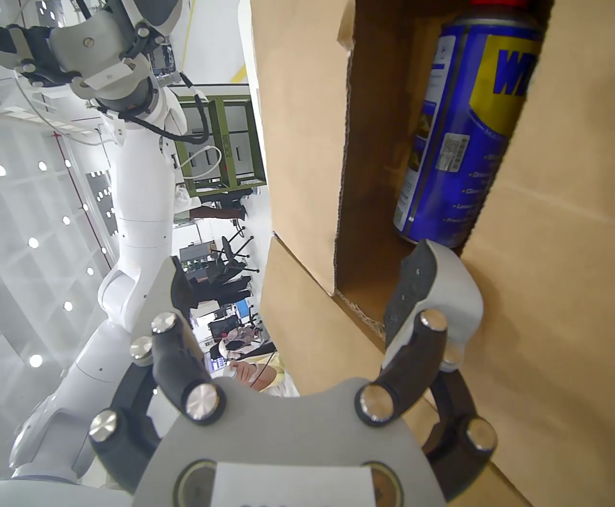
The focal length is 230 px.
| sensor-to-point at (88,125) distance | 505 cm. |
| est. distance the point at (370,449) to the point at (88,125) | 757 cm. |
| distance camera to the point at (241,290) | 413 cm. |
